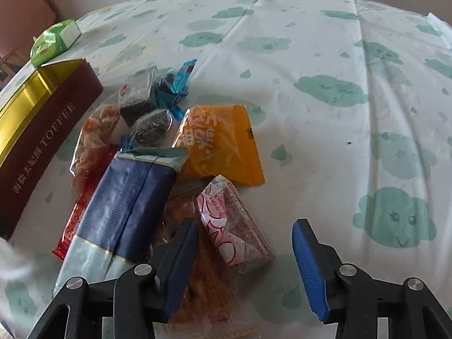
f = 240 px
Question: If the orange packet at column 216, row 134 is your reference, is the pink packet at column 231, row 227 up or down in this image?
[A] down
[B] up
Answer: A

Question: When the pink packet at column 231, row 227 is the comparison point, does the orange packet at column 216, row 134 sit closer to the camera or farther from it?
[A] farther
[B] closer
Answer: A

Question: Based on the image, is the pink packet at column 231, row 227 less than 10 millimeters across?
[A] No
[B] Yes
Answer: A

